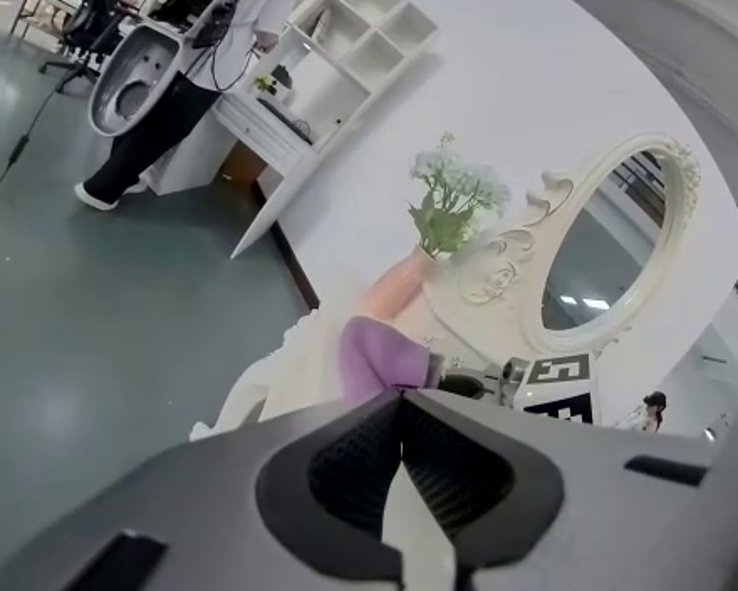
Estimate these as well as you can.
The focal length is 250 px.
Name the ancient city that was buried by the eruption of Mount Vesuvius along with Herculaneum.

Pompeii

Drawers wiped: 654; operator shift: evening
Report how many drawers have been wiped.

654 drawers have been wiped.

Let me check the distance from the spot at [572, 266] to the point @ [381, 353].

345.4 cm

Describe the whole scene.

A dark gripper points toward an ornate white dressing table with a mirror, a vase of pale flowers and a purple object on it. Behind it is a white wall, with a white desk and shelving unit further off. A person in dark trousers stands on the grey-green floor at the upper left.

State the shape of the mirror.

The mirror is oval.

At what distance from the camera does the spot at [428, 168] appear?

30.6 cm

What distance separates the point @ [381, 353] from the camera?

27.2 cm

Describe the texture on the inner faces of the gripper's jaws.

Small raised bumps in a grid

